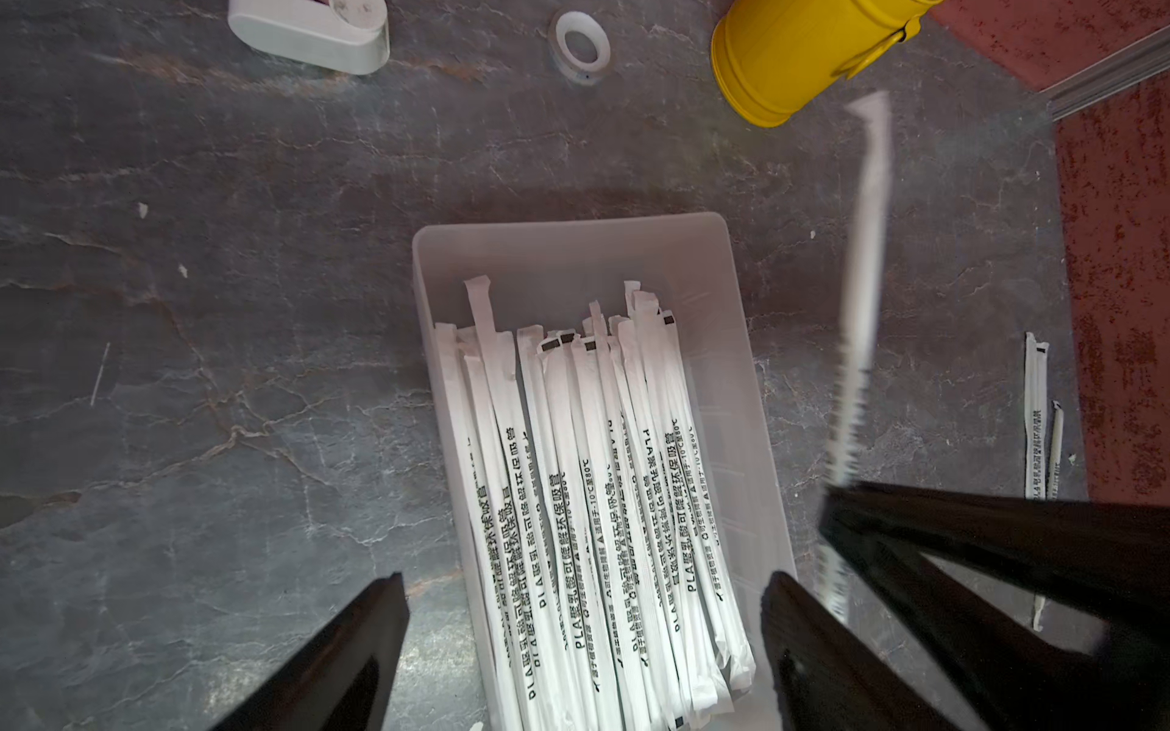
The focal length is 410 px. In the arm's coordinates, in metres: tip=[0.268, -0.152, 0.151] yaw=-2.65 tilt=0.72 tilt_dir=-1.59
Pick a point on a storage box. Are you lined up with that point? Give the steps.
Storage box: at (550, 265)
Spot straight below the gripper: (484, 501)
Error right in the picture ≈ 0.038 m
Error up in the picture ≈ 0.127 m
Picture right, in the arm's axes = (cos(yaw), sin(yaw)) = (cos(-2.65), sin(-2.65)) = (-0.882, -0.472)
Picture up, in the arm's axes = (-sin(yaw), cos(yaw)) = (0.472, -0.882)
Move = error right × picture right + error up × picture up = 0.038 × (-0.882, -0.472) + 0.127 × (0.472, -0.882) = (0.026, -0.130) m
Target = tip + move = (0.268, -0.152) + (0.026, -0.130) = (0.294, -0.282) m
Distance to move = √(0.026² + (-0.130)²) = 0.133 m
Lined up (within 0.02 m)? 0.133 ≥ 0.02, so no
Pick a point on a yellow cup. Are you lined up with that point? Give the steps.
Yellow cup: at (786, 47)
Spot straight below the gripper: (484, 501)
Error right in the picture ≈ 0.191 m
Error up in the picture ≈ 0.276 m
Picture right, in the arm's axes = (cos(yaw), sin(yaw)) = (cos(-2.65), sin(-2.65)) = (-0.882, -0.472)
Picture up, in the arm's axes = (-sin(yaw), cos(yaw)) = (0.472, -0.882)
Move = error right × picture right + error up × picture up = 0.191 × (-0.882, -0.472) + 0.276 × (0.472, -0.882) = (-0.038, -0.334) m
Target = tip + move = (0.268, -0.152) + (-0.038, -0.334) = (0.230, -0.486) m
Distance to move = √((-0.038)² + (-0.334)²) = 0.336 m
Lined up (within 0.02 m)? 0.336 ≥ 0.02, so no
